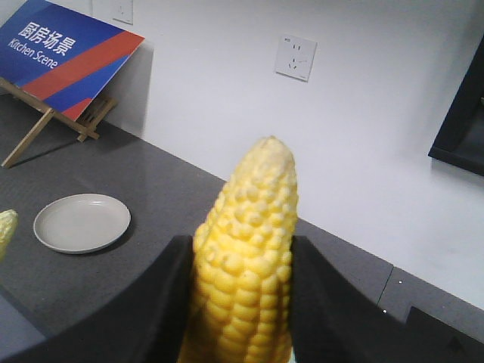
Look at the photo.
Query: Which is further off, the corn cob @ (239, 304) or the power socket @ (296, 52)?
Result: The power socket, it's more distant.
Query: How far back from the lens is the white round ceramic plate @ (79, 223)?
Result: Around 86.3 cm.
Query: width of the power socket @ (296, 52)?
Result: That'd be about 8.8 cm.
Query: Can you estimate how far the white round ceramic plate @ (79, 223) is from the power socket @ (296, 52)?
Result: Around 63.3 cm, point to point.
